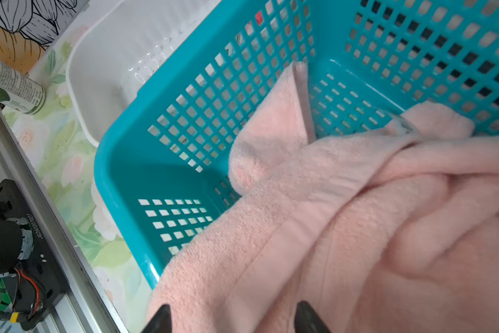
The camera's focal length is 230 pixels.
the pink towel near (414, 231) fingertip range (m) ... 0.113
Tool tip up/down in camera frame to the basket near (456, 34) ... up
the basket near (456, 34) distance from lens (m) ... 0.151
the basket near (456, 34) L/R ... right
